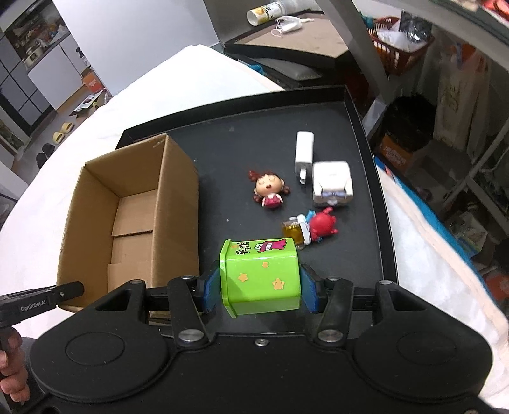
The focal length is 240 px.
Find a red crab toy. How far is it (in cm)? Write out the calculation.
Location: (313, 228)
Endpoints: (309, 229), (336, 218)
Apparent size = sqrt((336 - 309)**2 + (229 - 218)**2) = 29 px
Actual size ~ 3.0 cm
Distance from the camera = focal length * actual size / apparent size = 240 * 3.0 / 29 = 24.8 cm
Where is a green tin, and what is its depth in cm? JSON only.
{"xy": [261, 277], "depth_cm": 12.6}
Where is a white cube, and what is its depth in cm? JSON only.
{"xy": [332, 183], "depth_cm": 23.4}
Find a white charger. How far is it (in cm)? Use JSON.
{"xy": [304, 153], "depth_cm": 26.5}
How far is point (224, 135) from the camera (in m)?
0.345
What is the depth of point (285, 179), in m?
0.294
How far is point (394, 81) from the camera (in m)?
0.451
